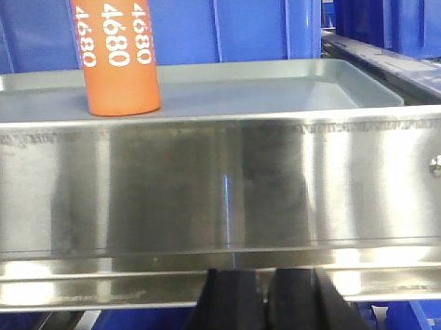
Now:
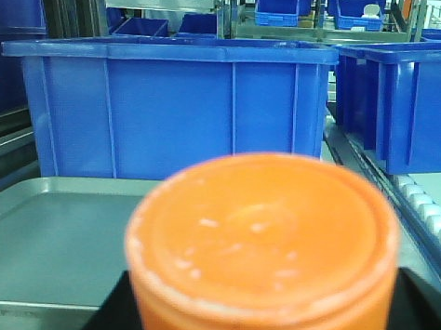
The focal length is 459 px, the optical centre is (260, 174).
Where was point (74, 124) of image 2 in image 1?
[26, 5]
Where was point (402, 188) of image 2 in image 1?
hidden
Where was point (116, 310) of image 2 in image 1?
on the gripper
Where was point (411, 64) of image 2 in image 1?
out of view
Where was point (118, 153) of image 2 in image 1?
hidden
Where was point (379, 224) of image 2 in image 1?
moved
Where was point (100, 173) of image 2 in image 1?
[64, 65]
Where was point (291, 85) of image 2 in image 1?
out of view
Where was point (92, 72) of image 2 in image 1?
out of view
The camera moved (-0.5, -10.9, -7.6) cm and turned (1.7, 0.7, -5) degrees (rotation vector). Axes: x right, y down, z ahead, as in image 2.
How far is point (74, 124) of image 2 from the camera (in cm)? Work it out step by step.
Match in image 1: (26, 5)
Lens distortion: small
With the camera's turn undone = (26, 5) rotated by (-1.7, -0.7, 5) degrees = (37, 0)
Disparity in y = 0 − 124 = -124 px
Pixels from centre = 0 − 174 = -174 px
Depth = (focal length × move down − pixels from centre × move ahead) ÷ disparity = (459 × (-10.9) − (-174) × (-7.6)) ÷ (-124) = (-5003.1 − 1322.4) ÷ (-124) = -6325.5 ÷ (-124) = 51.0 cm
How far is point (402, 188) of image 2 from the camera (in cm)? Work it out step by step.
Match in image 1: hidden, so can't triangulate
Depth by eye ≈ 62.9 cm
